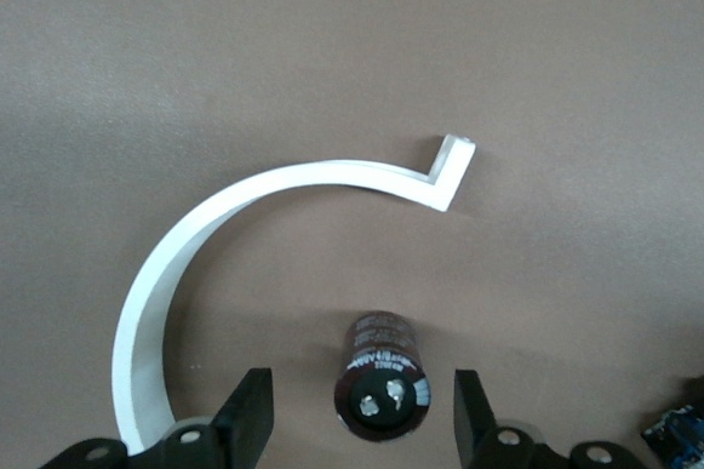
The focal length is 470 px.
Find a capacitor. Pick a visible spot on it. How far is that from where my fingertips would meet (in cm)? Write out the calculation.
Where the fingertips would meet: at (362, 408), depth: about 16.4 cm
Capacitor: at (381, 392), depth: about 14.1 cm
Forward = object depth - fingertip depth = 14.1 - 16.4 = -2.3 cm
Right of the fingertips: about 0.7 cm
Down from the fingertips: about -1.4 cm
Distance = sqrt(forward^2 + right^2 + down^2) = sqrt((-2.3)^2 + 0.7^2 + (-1.4)^2) = 2.8 cm
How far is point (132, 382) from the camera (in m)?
0.163
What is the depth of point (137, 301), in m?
0.158
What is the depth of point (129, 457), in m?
0.108
